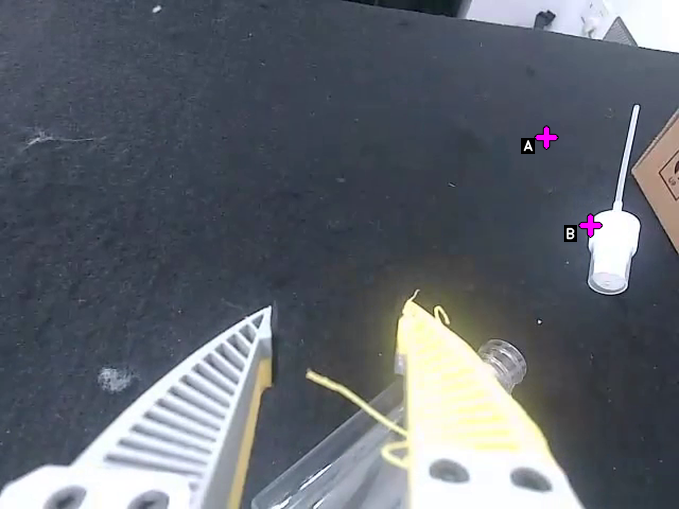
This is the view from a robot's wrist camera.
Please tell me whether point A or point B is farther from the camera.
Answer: point A
